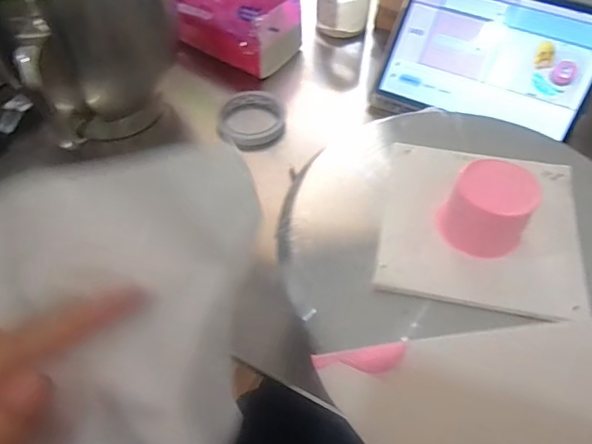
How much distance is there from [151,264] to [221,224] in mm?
37

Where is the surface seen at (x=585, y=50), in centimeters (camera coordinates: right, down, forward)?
(33.9, -19.9, 56.1)

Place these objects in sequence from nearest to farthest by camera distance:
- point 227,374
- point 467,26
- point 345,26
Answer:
1. point 227,374
2. point 467,26
3. point 345,26

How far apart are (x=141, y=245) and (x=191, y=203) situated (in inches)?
1.12

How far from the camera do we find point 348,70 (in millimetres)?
778

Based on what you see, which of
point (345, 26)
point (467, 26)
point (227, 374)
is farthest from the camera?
point (345, 26)

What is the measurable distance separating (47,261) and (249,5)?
59.9cm

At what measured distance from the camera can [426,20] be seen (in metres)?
0.619

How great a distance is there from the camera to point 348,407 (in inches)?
8.61

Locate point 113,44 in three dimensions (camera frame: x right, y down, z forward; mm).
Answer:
(-207, -198, 532)

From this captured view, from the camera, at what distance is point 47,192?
0.150 meters

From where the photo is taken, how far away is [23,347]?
16.8cm

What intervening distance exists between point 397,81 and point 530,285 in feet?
1.277

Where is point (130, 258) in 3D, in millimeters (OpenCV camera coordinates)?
(-68, 15, 188)

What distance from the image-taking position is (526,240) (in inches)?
13.58

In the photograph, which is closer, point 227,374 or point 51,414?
point 51,414

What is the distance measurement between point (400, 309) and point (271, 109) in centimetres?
41.7

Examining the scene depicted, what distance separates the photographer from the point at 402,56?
0.631 metres

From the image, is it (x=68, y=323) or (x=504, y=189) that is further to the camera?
(x=504, y=189)

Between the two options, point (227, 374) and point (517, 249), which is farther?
point (517, 249)

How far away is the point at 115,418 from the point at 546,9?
0.635 metres

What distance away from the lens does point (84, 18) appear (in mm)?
486

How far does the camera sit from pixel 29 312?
0.543 ft
